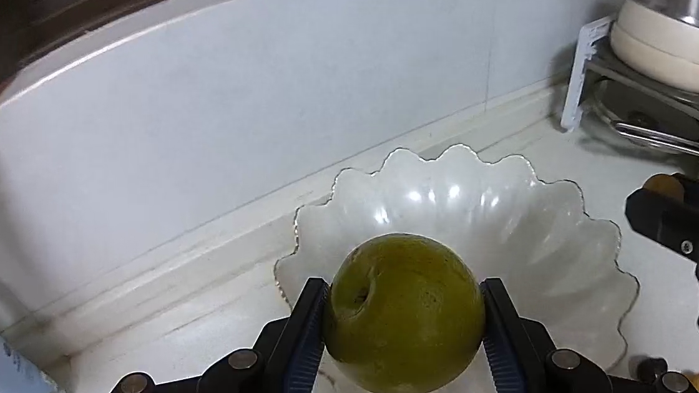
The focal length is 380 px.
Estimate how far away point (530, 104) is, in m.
0.53
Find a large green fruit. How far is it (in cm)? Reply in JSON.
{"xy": [404, 314], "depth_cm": 8.9}
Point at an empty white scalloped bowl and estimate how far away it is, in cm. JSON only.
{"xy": [544, 214], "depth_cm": 35.9}
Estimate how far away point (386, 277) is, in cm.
9.4
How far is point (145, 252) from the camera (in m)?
0.30
